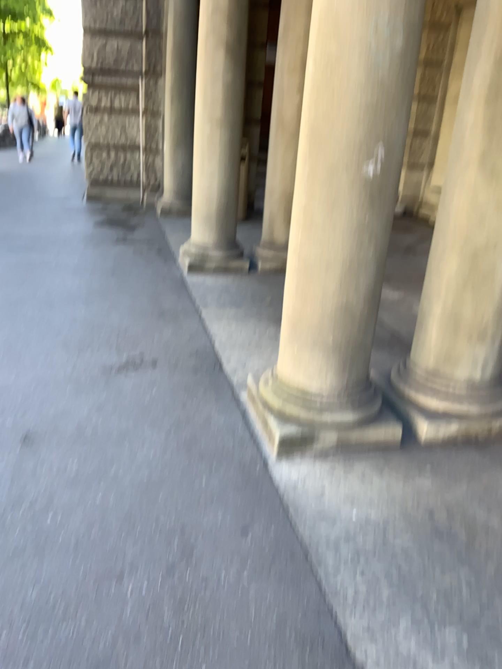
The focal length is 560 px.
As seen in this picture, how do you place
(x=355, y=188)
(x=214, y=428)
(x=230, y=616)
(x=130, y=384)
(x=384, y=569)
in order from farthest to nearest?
1. (x=130, y=384)
2. (x=214, y=428)
3. (x=355, y=188)
4. (x=384, y=569)
5. (x=230, y=616)

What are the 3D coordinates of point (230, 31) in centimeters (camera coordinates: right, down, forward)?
(-18, -247, 459)

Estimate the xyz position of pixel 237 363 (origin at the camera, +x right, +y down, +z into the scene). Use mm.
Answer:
(-83, 181, 3287)

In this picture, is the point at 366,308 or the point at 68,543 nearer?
the point at 68,543

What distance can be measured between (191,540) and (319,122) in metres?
1.56

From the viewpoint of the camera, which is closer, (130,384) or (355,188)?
(355,188)

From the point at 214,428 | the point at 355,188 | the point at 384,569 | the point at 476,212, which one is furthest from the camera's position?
the point at 214,428

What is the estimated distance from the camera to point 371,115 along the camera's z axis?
2.01 m

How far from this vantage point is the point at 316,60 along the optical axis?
2.02m

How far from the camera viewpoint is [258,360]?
333cm

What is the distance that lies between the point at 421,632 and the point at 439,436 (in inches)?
42.9

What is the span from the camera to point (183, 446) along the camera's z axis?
8.02 feet

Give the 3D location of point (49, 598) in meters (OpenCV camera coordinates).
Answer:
(-0.60, 0.79, 1.65)

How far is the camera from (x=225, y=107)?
15.5ft

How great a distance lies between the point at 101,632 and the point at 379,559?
0.90m

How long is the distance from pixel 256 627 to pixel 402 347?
2.36 m

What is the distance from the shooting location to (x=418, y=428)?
2553mm

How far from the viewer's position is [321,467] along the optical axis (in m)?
2.34

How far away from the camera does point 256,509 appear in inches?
81.1

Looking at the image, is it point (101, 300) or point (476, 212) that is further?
point (101, 300)

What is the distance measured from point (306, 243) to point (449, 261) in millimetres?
670

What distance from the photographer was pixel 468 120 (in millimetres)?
2248

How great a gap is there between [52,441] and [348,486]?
1287mm
